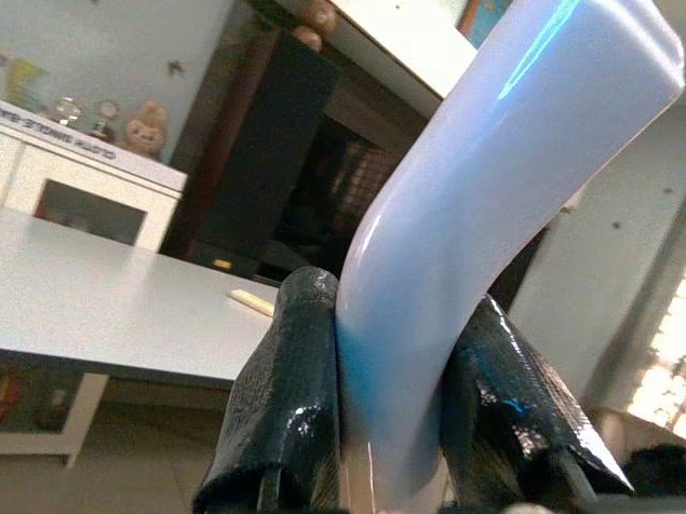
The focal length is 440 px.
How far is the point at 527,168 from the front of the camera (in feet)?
0.197

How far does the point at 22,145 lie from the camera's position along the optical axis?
0.989 metres

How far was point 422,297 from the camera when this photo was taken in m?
0.064

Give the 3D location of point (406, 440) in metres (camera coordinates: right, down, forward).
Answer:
(0.010, 0.030, 0.072)

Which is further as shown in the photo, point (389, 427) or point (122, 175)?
point (122, 175)

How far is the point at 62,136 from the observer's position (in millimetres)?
1020

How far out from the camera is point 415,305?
64 millimetres

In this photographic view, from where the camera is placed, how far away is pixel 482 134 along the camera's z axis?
6.0 centimetres

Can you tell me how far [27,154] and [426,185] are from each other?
1.208 metres

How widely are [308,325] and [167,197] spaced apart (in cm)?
118.8

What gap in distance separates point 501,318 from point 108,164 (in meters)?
1.191

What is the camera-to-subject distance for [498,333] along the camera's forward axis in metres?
0.065

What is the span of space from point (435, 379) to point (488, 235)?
2.4 cm

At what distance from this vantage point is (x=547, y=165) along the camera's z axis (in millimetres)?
60

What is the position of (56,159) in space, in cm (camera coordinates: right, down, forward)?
(-67.3, -23.0, 102.1)

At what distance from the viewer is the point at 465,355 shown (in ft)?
0.207

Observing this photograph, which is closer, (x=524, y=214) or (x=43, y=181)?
(x=524, y=214)

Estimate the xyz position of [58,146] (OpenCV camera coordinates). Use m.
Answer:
(-0.666, -0.260, 1.019)

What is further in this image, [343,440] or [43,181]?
[43,181]

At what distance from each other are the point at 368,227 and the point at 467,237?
0.050 feet

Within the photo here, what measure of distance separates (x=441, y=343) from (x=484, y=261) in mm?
14
